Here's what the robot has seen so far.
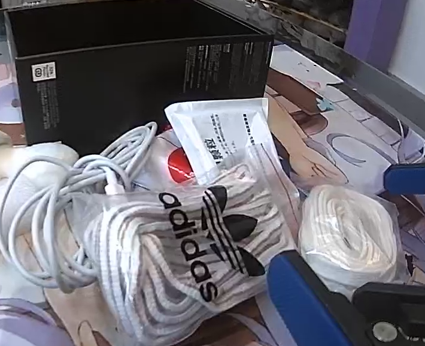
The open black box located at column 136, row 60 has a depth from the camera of 202 mm.
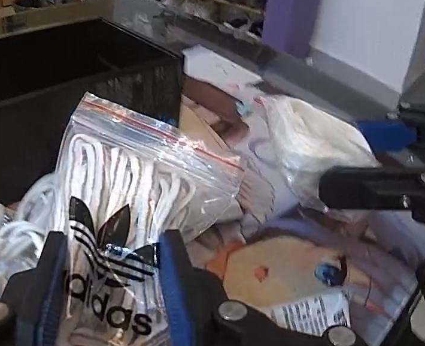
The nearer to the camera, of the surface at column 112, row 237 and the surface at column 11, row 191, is the surface at column 112, row 237.
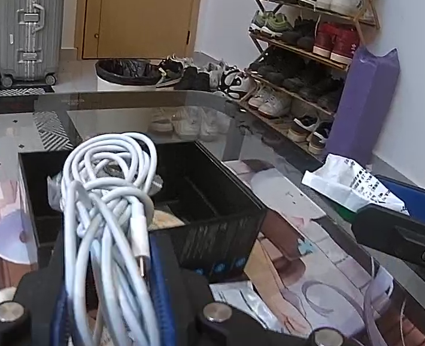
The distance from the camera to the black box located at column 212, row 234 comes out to 268 mm.
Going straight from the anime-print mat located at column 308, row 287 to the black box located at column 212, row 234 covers 127 mm.
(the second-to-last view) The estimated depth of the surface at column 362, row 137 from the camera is 195 mm.
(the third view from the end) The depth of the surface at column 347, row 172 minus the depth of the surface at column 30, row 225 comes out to 109 mm.
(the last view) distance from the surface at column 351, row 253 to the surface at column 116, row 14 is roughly 2362 mm
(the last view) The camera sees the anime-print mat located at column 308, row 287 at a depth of 328 mm.
